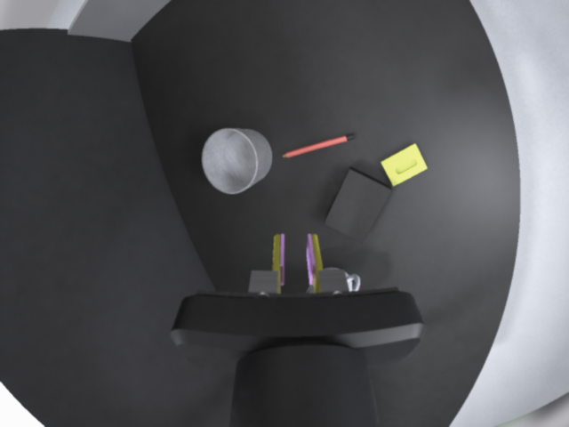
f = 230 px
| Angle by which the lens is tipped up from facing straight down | 28 degrees |
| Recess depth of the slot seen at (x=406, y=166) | 6mm |
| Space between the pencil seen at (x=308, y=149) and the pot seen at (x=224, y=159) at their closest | 18mm |
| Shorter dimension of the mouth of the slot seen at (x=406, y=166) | 11mm |
